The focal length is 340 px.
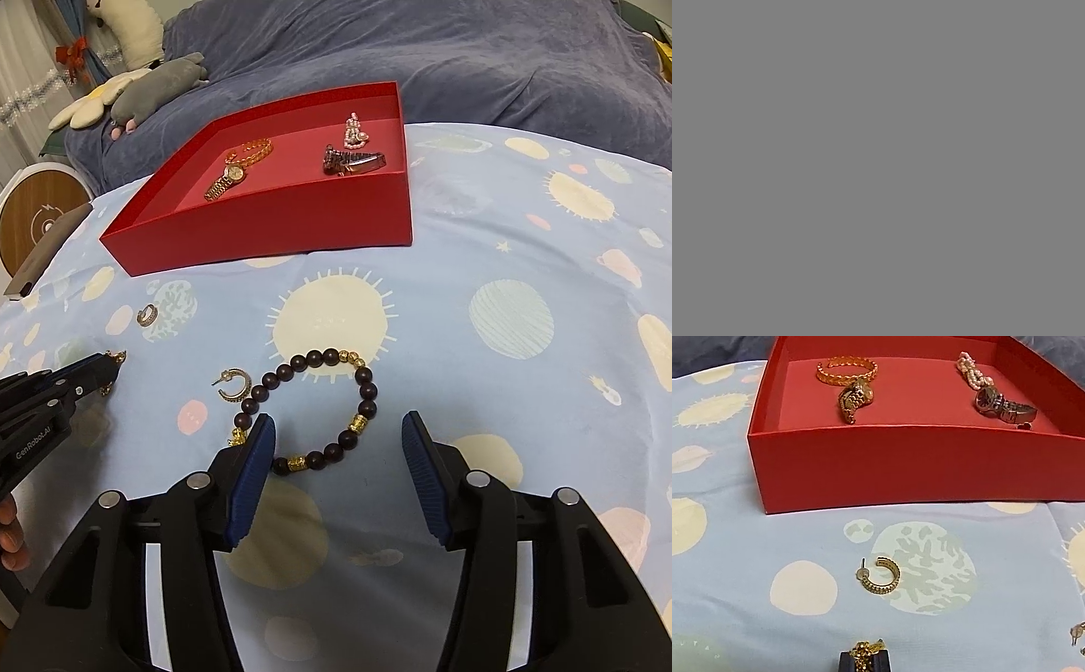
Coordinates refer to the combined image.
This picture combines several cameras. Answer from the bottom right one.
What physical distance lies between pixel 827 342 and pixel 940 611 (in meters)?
0.30

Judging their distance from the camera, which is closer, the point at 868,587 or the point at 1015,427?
the point at 868,587

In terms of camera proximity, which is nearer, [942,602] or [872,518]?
[942,602]

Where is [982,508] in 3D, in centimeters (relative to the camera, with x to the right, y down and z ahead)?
(5.9, 0.1, 19.0)

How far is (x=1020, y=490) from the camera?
191 millimetres

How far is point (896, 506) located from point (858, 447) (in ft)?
0.14

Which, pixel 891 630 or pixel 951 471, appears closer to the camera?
pixel 891 630

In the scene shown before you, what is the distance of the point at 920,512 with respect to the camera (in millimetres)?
182

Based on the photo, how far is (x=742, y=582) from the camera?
5.65 inches

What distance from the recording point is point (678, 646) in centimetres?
11.7

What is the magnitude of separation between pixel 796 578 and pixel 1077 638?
13.6 centimetres

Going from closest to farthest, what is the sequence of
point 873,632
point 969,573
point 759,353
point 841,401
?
point 873,632 → point 969,573 → point 841,401 → point 759,353

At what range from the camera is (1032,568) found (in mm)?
163

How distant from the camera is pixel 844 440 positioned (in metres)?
0.15

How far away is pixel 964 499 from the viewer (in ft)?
0.62

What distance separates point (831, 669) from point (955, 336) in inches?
14.11

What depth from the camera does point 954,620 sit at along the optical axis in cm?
13.8

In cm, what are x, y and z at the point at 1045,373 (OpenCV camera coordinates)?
(15.4, -13.1, 28.3)

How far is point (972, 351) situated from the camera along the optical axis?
0.36 metres

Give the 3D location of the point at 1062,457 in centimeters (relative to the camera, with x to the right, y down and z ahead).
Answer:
(10.4, -3.1, 17.6)

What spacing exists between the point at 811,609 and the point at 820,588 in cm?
1.1

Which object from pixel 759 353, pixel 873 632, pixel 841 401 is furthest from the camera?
pixel 759 353
